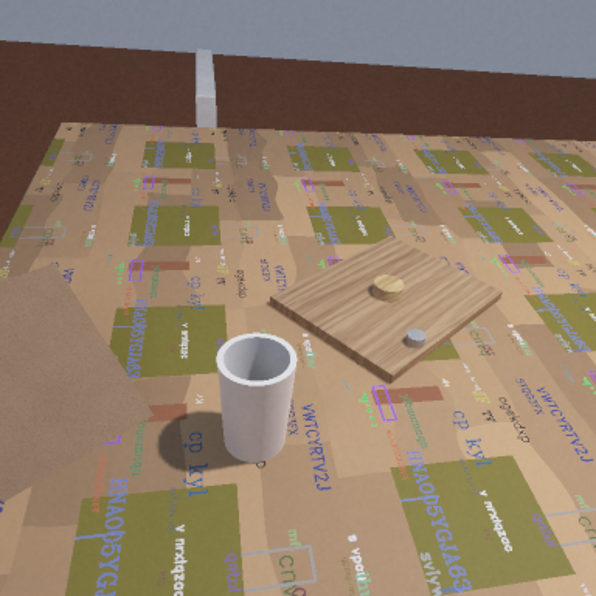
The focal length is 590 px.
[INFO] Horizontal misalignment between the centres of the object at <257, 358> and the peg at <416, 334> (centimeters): 20 centimetres
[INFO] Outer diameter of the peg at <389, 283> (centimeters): 3 centimetres
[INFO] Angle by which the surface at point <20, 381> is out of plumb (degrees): 59 degrees
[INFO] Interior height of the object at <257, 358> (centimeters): 8 centimetres
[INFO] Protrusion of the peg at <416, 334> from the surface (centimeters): 1 centimetre
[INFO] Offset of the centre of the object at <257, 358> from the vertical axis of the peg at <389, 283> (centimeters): 25 centimetres
